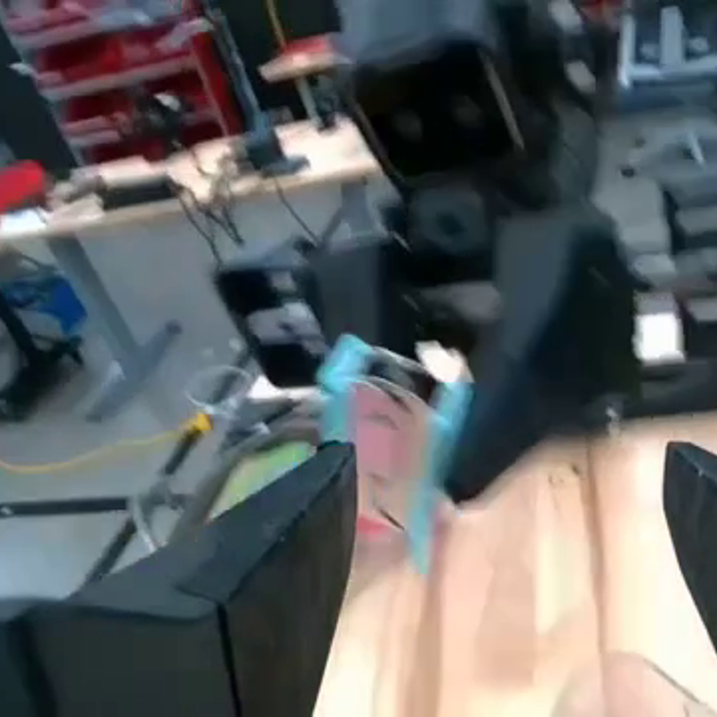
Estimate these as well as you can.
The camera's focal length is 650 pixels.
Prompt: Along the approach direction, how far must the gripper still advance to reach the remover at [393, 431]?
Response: Approximately 0.8 centimetres

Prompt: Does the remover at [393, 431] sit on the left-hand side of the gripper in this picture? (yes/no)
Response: Yes

